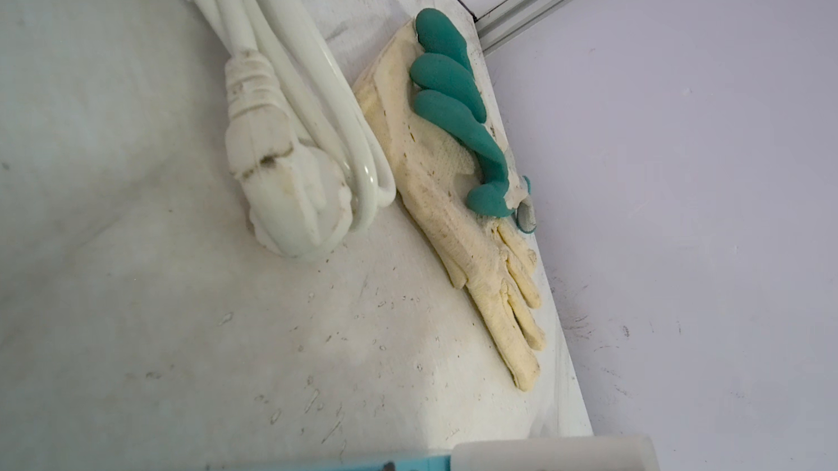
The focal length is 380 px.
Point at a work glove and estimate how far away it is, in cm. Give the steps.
Pixel: (487, 258)
Edges: (378, 57), (534, 350)
Apparent span = sqrt((534 - 378)**2 + (350 - 57)**2) = 332 px
Actual span ~ 23.8 cm
Distance = focal length * actual span / apparent span = 380 * 23.8 / 332 = 27.2 cm
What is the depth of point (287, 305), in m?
0.132
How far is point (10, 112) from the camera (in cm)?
8.2
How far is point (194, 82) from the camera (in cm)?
12.1
